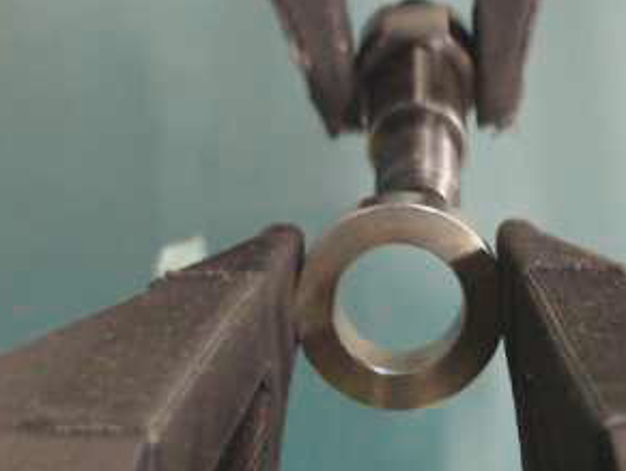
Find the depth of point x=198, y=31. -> 312 millimetres
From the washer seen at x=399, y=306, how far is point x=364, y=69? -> 110 millimetres
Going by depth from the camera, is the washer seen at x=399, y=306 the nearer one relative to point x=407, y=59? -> No
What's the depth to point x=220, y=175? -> 290 millimetres
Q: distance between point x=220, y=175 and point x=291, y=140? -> 17 millimetres
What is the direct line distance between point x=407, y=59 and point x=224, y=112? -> 138 millimetres
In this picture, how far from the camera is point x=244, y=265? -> 135 millimetres
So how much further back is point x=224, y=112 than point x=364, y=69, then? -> 131 millimetres
